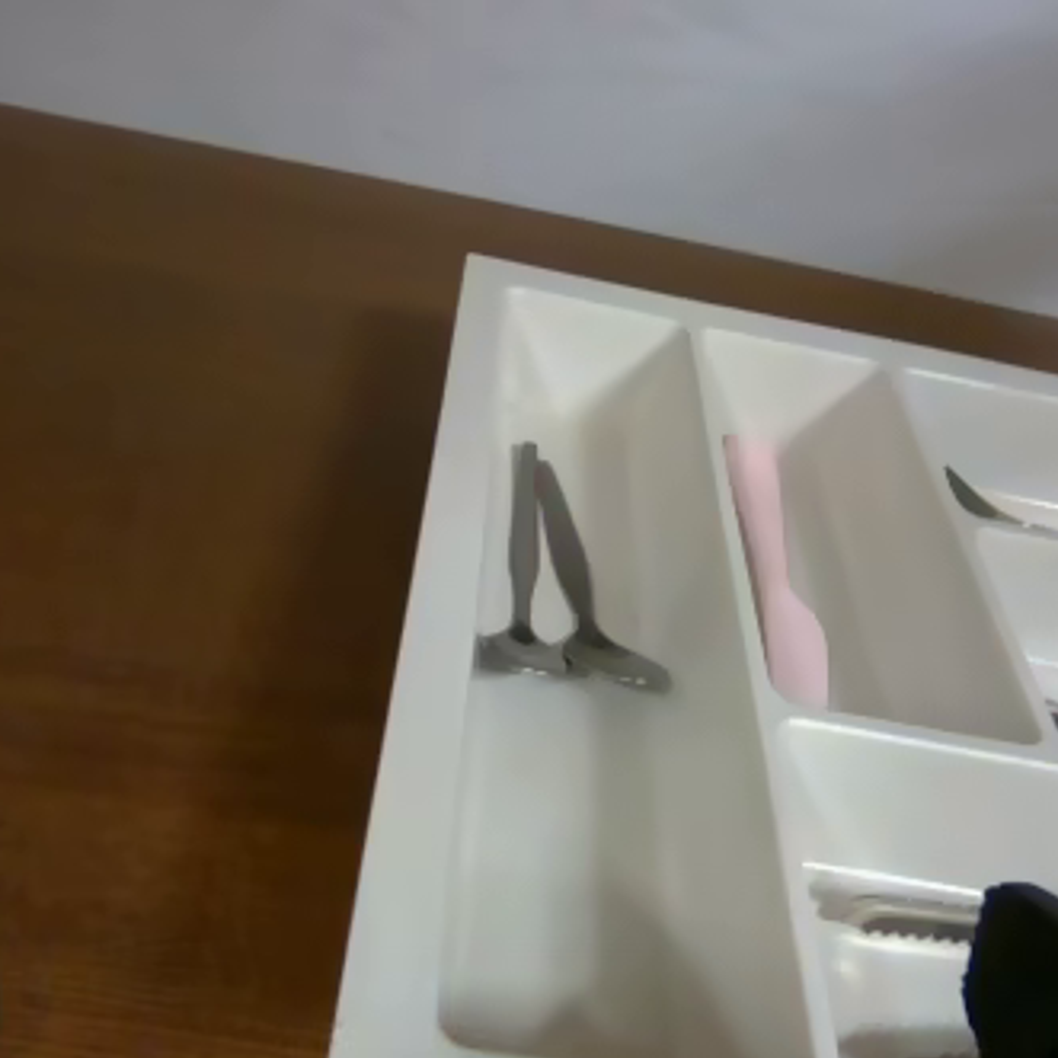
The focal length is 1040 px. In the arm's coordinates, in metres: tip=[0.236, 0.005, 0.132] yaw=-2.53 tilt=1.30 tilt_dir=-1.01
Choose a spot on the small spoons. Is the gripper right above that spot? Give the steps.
Small spoons: pixel (573, 570)
Going straight down, the gripper lands: below the image
Error right in the image ≈ 0.058 m
Error up in the image ≈ 0.223 m
Image right, in the arm's axes = (cos(yaw), sin(yaw)) = (cos(-2.53), sin(-2.53)) = (-0.819, -0.574)
Image up, in the arm's axes = (-sin(yaw), cos(yaw)) = (0.574, -0.819)
Move = error right × image right + error up × image up = 0.058 × (-0.819, -0.574) + 0.223 × (0.574, -0.819) = (0.081, -0.216) m
Target = tip + move = (0.236, 0.005) + (0.081, -0.216) = (0.317, -0.211) m
Distance to move = √(0.081² + (-0.216)²) = 0.231 m
Lined up (within 0.02 m)? 0.231 ≥ 0.02, so no
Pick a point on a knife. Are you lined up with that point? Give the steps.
Knife: pixel (784, 592)
Going straight down, the gripper lands: below the image
Error right in the image ≈ 0.133 m
Error up in the image ≈ 0.221 m
Image right, in the arm's axes = (cos(yaw), sin(yaw)) = (cos(-2.53), sin(-2.53)) = (-0.819, -0.574)
Image up, in the arm's axes = (-sin(yaw), cos(yaw)) = (0.574, -0.819)
Move = error right × image right + error up × image up = 0.133 × (-0.819, -0.574) + 0.221 × (0.574, -0.819) = (0.018, -0.257) m
Target = tip + move = (0.236, 0.005) + (0.018, -0.257) = (0.254, -0.252) m
Distance to move = √(0.018² + (-0.257)²) = 0.258 m
Lined up (within 0.02 m)? 0.258 ≥ 0.02, so no
